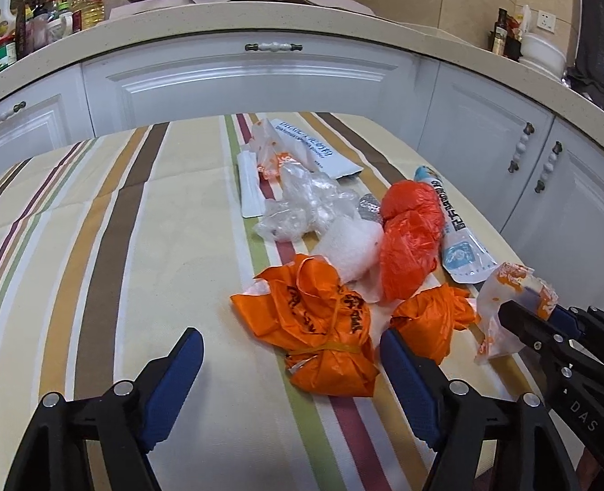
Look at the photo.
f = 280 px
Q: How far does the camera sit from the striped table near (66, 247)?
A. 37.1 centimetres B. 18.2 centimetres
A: B
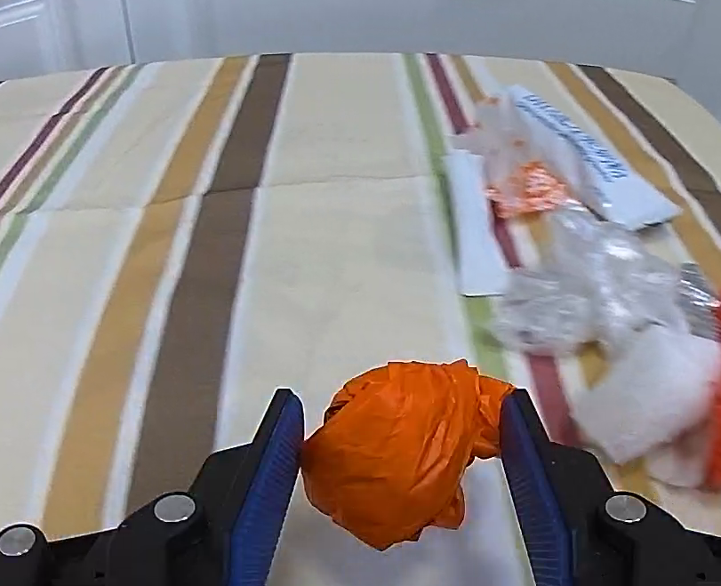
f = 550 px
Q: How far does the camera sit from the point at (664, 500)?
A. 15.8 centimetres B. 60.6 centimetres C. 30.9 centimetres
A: A
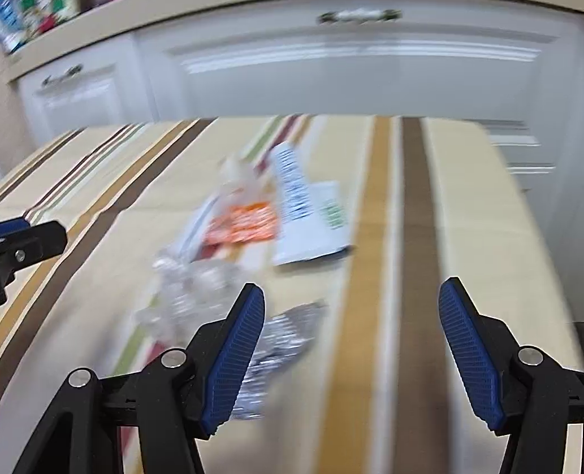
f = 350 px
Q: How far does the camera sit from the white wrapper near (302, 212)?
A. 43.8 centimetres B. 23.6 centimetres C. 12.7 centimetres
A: B
